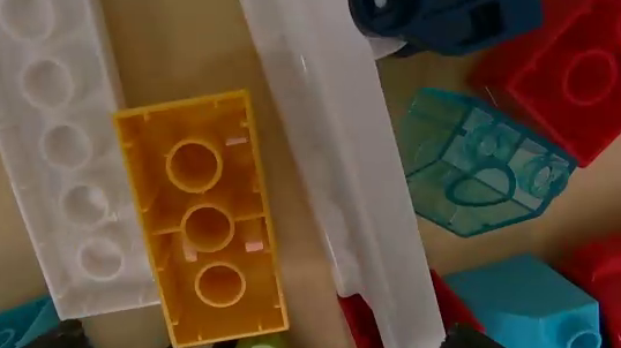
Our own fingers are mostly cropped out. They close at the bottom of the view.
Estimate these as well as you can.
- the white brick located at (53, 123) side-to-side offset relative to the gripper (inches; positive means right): -2.1
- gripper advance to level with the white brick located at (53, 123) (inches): 1.5
